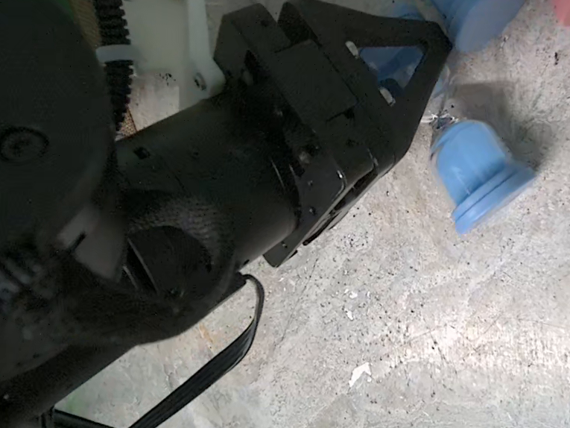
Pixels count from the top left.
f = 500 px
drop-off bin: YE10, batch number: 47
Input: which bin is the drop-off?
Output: YE10
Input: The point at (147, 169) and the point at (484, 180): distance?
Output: About 13.7 cm, straight-line.
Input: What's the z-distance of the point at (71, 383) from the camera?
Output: It's 15.8 cm away.
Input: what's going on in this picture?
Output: a black robot gripper reaches over a speckled grey surface with some blue plastic objects near its tip.
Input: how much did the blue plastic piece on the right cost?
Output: can't tell from the photo
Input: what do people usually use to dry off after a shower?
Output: a towel
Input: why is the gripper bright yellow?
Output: it isn't, the gripper is black
